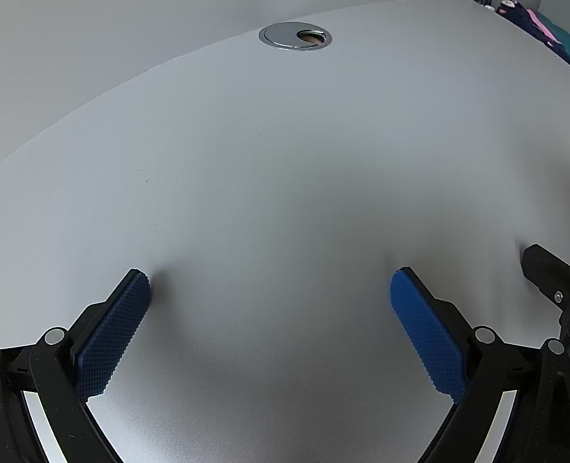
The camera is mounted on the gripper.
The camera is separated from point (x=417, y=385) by 9.3 cm.
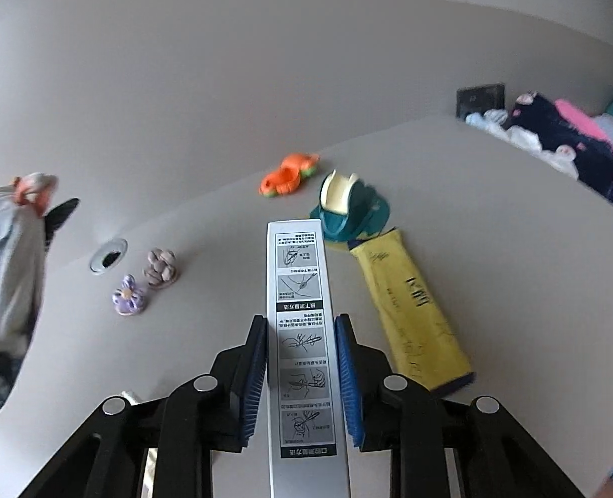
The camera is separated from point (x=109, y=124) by 29.1 cm.
